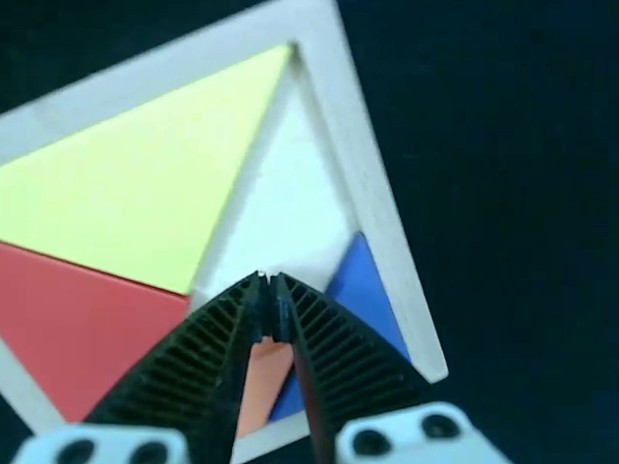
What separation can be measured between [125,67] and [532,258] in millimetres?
135

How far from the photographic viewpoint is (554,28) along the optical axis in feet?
0.41

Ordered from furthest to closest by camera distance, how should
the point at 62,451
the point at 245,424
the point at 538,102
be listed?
the point at 245,424 → the point at 538,102 → the point at 62,451

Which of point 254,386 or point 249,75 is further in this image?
point 254,386

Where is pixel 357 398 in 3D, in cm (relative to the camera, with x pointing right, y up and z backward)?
(0.9, -3.2, -8.6)

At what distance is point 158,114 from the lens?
0.12m

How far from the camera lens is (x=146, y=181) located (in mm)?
122

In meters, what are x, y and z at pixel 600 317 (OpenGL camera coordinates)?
(0.104, -0.030, -0.161)

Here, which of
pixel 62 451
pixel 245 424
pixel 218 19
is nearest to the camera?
pixel 62 451

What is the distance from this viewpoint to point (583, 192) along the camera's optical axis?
0.14m

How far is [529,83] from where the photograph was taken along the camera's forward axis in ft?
0.43

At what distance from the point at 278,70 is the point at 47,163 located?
66 millimetres

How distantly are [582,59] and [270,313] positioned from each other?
0.12 metres

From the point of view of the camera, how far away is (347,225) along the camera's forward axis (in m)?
0.14

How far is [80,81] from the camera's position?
0.11 m

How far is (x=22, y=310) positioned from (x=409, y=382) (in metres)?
0.11

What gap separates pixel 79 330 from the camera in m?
0.13

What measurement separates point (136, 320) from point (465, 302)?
0.11 metres

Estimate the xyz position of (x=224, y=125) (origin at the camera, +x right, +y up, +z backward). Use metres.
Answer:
(-0.023, 0.029, -0.120)

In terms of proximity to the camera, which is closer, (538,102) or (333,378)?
(333,378)

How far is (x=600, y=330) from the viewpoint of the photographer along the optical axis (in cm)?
16.3

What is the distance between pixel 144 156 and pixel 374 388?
8.3cm
